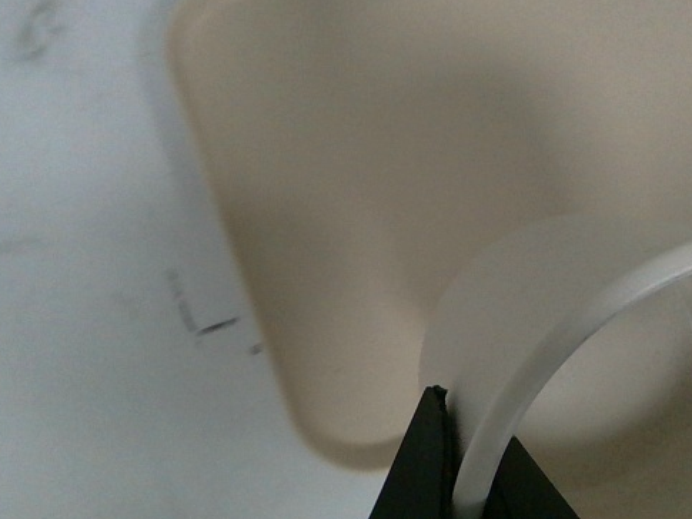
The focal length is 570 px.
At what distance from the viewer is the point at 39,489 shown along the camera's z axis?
0.240 metres

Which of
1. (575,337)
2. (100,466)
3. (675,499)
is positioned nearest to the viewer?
(575,337)

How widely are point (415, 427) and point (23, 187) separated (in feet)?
0.766

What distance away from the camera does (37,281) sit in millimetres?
250

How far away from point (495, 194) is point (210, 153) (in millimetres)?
125

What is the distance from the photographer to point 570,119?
248 mm

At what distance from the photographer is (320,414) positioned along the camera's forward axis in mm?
238

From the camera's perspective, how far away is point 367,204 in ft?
0.813

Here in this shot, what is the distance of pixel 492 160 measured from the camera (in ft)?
0.812

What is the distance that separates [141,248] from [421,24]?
0.158 m

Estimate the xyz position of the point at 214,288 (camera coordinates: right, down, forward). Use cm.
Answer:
(-5.5, 1.3, 24.7)

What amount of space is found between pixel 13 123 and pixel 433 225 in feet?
0.617

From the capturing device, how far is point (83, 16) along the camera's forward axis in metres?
0.264

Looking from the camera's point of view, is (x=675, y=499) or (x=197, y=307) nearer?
(x=675, y=499)

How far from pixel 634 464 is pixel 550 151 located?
141 millimetres

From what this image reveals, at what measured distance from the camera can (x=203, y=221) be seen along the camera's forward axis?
25.1cm

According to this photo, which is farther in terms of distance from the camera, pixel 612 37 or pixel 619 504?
pixel 612 37

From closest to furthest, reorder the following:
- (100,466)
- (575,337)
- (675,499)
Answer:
1. (575,337)
2. (675,499)
3. (100,466)

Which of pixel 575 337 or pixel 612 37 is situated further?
pixel 612 37

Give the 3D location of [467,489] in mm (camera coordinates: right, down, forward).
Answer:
(16, 30, 73)

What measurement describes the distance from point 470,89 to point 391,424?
15.0 cm

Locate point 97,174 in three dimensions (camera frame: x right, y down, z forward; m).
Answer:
(-0.107, -0.037, 0.255)

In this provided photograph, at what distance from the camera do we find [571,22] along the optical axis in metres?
0.253
